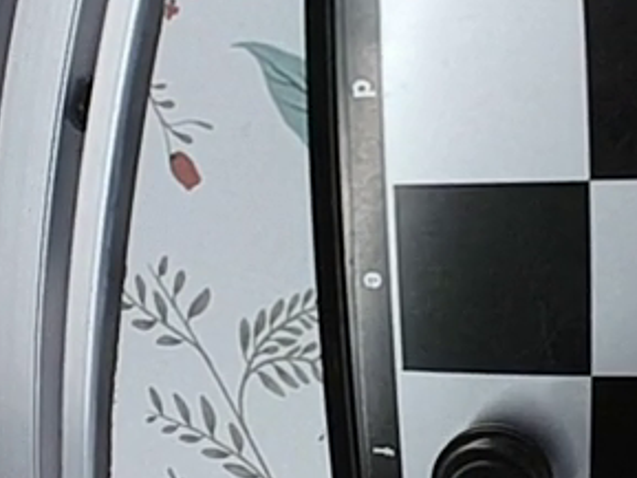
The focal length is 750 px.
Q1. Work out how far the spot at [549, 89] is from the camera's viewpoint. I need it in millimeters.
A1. Approx. 109 mm.

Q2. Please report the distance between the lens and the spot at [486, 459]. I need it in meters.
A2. Approx. 0.112 m.

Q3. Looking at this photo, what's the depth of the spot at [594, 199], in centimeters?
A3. Approx. 10.9 cm.

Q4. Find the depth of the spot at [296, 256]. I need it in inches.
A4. Approx. 5.8 in.

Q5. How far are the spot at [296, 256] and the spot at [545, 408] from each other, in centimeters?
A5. Approx. 5.7 cm.

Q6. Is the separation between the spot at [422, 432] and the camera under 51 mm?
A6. Nope.

